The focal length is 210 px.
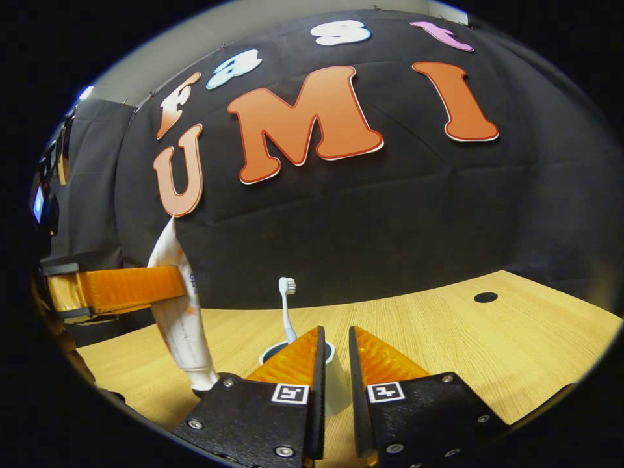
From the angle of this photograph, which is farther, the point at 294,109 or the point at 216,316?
the point at 216,316

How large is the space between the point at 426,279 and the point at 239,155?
0.574 m

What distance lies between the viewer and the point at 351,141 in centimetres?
40.9

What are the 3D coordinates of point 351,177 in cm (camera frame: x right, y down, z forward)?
(8.4, -13.9, 42.7)

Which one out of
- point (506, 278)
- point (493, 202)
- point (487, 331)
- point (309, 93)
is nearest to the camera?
point (487, 331)

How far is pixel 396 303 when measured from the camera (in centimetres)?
38.6

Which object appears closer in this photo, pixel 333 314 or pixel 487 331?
pixel 487 331

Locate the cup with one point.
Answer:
(336,380)

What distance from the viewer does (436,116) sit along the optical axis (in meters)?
0.347

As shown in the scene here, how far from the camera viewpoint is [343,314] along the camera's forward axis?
1.362ft

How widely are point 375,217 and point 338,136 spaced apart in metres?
0.219

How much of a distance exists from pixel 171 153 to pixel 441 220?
2.708 feet

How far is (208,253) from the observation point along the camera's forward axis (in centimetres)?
56.8

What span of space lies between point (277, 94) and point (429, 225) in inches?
20.65

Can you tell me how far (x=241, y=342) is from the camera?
1.101 feet

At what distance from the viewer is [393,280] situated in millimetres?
444

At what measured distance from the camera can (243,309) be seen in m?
0.578

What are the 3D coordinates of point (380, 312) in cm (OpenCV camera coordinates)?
(13.4, 17.7, 37.2)

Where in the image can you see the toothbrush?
(286, 312)
